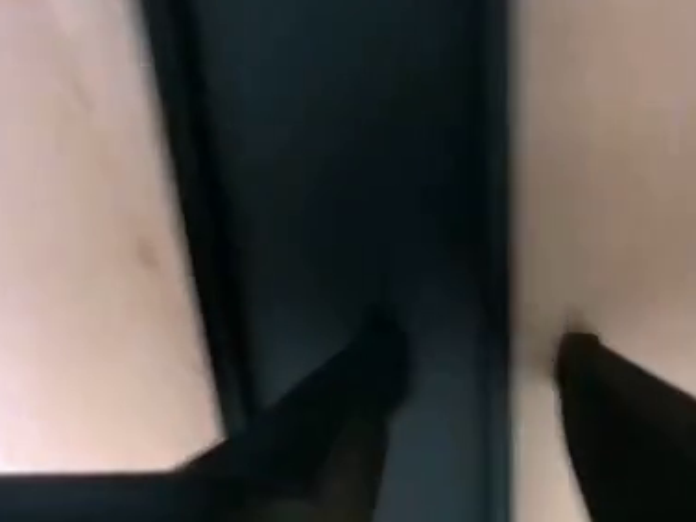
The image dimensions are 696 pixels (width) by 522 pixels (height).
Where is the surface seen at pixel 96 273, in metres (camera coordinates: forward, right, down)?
(0.109, -0.043, 0.002)

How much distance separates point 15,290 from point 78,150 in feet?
0.099

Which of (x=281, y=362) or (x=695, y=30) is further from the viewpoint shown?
(x=281, y=362)

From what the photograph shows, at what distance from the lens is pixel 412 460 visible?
0.374 ft

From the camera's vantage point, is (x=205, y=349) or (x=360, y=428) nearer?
(x=360, y=428)

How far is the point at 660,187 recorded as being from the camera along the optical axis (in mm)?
84

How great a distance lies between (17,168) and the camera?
10.0 cm

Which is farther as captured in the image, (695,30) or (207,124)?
(207,124)

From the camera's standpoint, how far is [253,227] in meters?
0.104

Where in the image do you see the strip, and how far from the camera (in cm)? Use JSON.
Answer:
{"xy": [348, 139], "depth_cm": 9.7}

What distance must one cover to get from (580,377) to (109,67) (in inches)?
3.38

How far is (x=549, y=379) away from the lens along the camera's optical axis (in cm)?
10.2

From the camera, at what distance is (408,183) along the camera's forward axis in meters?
0.098

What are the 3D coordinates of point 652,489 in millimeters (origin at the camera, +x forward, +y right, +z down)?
(68, 37, 28)

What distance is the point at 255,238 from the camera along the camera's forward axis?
0.345ft

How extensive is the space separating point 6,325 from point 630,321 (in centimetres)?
11.0

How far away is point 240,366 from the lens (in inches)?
4.61

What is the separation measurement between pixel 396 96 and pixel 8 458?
0.106 m
